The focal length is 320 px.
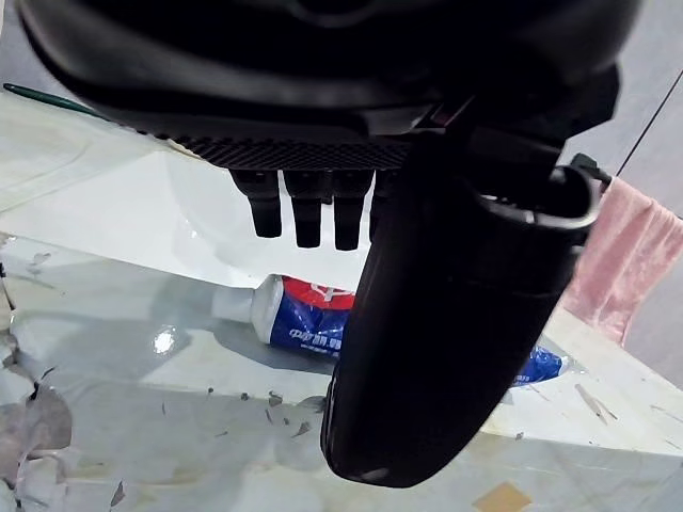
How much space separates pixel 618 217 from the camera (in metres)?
0.693

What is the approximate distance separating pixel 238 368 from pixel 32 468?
0.254 ft

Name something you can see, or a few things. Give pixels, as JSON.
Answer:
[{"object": "tube", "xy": [304, 318]}]

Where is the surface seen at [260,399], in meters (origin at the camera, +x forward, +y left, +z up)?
(0.124, 0.037, -0.049)

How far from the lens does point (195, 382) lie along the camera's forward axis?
12.0 centimetres

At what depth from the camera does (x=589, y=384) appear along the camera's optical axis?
10.18 inches

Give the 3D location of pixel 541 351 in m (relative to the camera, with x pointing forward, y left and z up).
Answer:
(0.186, -0.106, -0.046)

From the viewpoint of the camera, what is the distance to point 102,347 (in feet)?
0.389

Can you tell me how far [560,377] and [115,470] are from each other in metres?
0.279

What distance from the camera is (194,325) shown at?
0.146m

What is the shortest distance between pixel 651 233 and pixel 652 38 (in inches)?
15.59

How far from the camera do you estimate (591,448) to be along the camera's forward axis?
181 millimetres

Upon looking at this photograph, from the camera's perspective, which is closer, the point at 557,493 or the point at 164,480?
the point at 164,480

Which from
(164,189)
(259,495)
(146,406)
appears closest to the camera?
(146,406)

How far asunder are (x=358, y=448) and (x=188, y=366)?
94 millimetres

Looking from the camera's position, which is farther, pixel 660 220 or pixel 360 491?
pixel 660 220

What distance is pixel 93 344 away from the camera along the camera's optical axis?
119 mm

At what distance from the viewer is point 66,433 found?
11.1 centimetres
